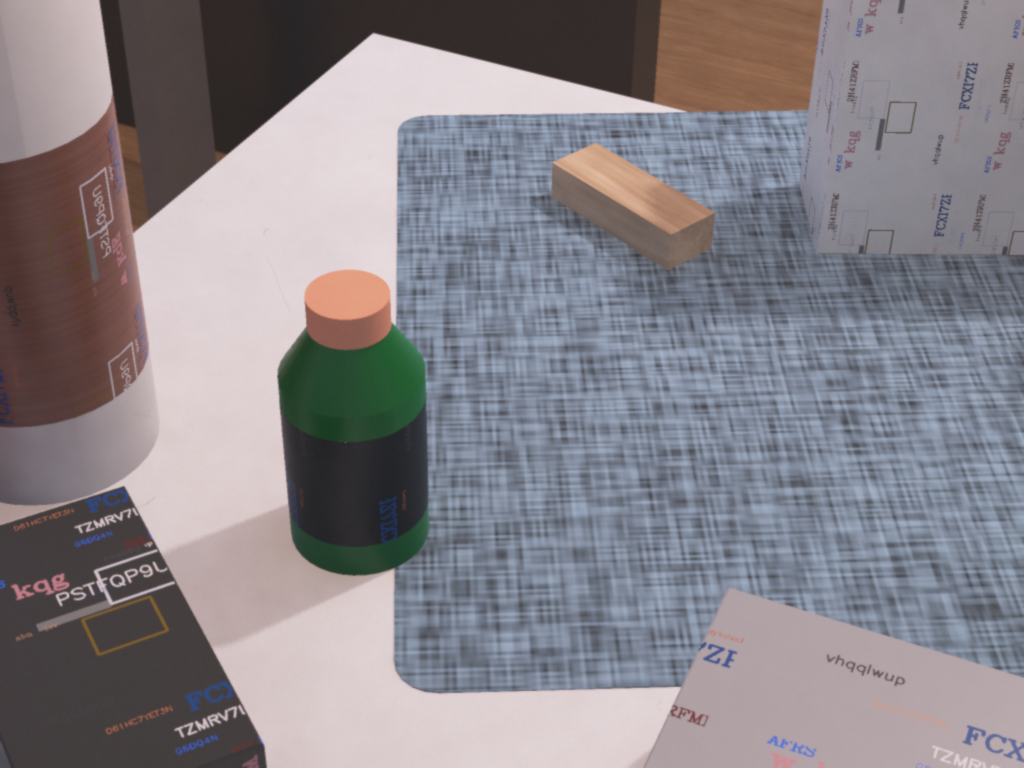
At what distance from the camera does the spot at [983, 198] appear (cm)?

81.6

How far into the scene is the bottle at pixel [354, 430], counting from the camera (cm)?

61.9

Please tell me the depth of the spot at [68, 314] as seen from the camera. (Unit: cm)

64.5

Guess how far the block at pixel [633, 206] is from the lens. (Unit: cm)

82.9

How far is the spot at [423, 497] from where the picture was taken (cm)?

66.3

Is the spot at [803, 93] nearer than 200 centimeters to the camera or not? (yes/no)

no

